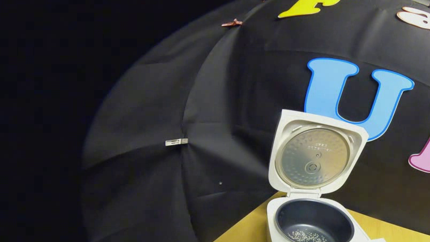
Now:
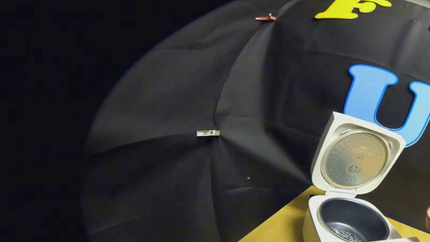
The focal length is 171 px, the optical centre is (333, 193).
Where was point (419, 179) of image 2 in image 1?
[392, 173]
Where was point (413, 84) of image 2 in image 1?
[375, 73]
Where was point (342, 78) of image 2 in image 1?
[302, 74]
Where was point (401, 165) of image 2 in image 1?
[369, 160]
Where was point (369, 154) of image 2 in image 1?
[328, 151]
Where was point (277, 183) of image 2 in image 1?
[250, 187]
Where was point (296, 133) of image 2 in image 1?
[262, 134]
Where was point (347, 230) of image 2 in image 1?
[315, 232]
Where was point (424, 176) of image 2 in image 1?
[397, 170]
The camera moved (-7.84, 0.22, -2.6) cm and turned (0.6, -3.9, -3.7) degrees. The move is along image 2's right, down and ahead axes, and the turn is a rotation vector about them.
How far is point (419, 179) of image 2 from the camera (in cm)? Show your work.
In image 1: (392, 173)
Lens distortion: too large to triangulate
Depth ≈ 60.9 cm
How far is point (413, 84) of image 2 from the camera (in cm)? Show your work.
In image 1: (375, 73)
Lens distortion: too large to triangulate
Depth ≈ 41.2 cm
